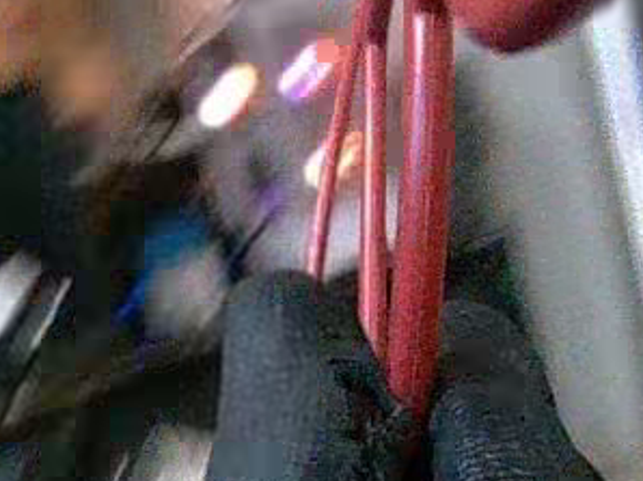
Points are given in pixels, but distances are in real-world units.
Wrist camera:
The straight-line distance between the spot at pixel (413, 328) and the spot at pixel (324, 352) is 0.8 centimetres.
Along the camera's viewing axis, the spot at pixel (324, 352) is 7.3 centimetres out.
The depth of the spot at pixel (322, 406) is 6.7 centimetres.
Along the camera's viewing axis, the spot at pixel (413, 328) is 7.5 centimetres out.
